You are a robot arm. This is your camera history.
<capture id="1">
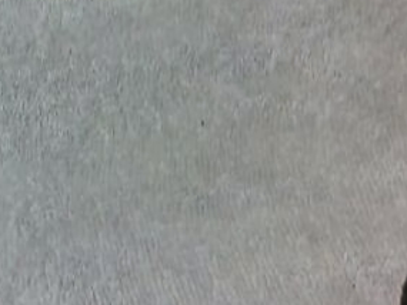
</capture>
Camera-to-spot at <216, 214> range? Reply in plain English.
Depth: 32.3 cm.
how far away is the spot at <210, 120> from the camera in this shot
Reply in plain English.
About 35.0 cm from the camera.
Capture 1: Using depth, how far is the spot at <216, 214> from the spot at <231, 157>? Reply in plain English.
That's roughly 2.7 cm.
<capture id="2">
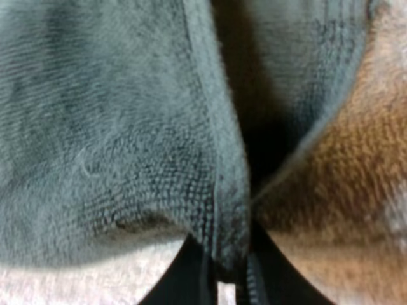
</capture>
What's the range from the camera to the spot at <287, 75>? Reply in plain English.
The spot at <287, 75> sits about 13.0 cm away.
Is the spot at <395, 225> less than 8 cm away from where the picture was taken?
Nope.
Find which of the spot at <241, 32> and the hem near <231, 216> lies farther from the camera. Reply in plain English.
The spot at <241, 32> lies farther out.
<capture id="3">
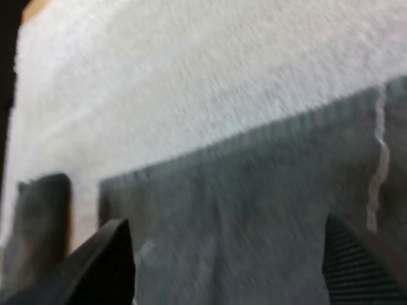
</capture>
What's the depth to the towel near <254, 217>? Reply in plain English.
It's about 23.0 cm away.
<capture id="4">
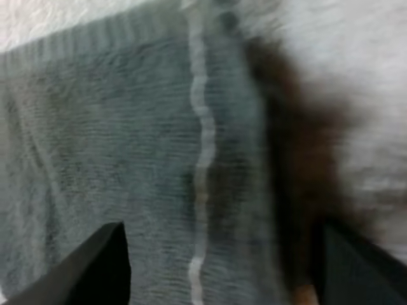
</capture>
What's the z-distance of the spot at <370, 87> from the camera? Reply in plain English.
The camera is 9.0 cm from the spot at <370, 87>.
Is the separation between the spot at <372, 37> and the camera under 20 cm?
Yep.
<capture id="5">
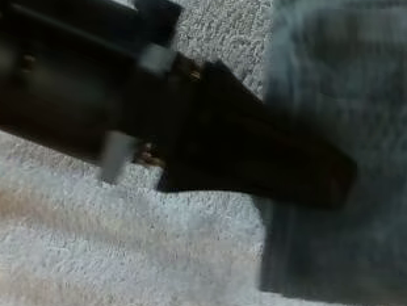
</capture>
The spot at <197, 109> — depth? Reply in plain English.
Roughly 27.3 cm.
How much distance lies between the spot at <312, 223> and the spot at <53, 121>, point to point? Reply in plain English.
approx 12.6 cm
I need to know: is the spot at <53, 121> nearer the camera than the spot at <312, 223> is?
Yep.
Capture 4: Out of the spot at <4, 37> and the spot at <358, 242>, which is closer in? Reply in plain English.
The spot at <358, 242> is nearer the lens.
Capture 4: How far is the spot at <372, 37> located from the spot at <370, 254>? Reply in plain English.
Looks like 4.8 cm.
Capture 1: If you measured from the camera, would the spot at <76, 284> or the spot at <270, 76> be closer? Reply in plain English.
The spot at <76, 284> is the nearer one.
